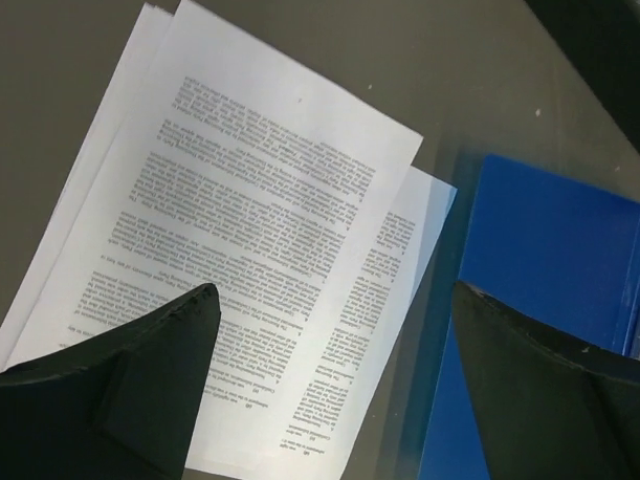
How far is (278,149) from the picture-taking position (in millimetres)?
317

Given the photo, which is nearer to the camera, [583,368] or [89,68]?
[583,368]

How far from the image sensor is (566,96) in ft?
1.239

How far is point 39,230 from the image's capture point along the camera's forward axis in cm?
28.3

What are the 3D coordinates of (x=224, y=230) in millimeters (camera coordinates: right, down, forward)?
(-72, -8, 313)

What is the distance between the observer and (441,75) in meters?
0.344

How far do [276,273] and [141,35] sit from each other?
19.6 centimetres

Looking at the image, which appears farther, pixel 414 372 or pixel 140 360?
pixel 414 372

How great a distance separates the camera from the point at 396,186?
343 millimetres

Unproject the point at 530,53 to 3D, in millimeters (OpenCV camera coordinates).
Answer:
(192, -169, 364)

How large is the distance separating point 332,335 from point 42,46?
29.4 centimetres

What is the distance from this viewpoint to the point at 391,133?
337mm

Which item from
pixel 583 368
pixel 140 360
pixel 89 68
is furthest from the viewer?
pixel 89 68

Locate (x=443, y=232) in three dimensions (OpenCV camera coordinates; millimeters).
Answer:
(109, -7, 359)

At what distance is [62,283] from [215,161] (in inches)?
5.39

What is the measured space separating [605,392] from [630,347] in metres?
0.474

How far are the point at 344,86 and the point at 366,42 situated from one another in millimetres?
40

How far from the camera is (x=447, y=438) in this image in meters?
0.355

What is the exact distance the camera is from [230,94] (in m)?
0.304

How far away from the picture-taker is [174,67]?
293 mm

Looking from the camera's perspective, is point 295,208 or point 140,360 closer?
point 140,360

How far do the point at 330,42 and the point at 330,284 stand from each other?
0.630 ft

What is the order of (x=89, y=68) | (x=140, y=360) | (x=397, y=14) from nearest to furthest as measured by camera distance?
(x=140, y=360) < (x=89, y=68) < (x=397, y=14)
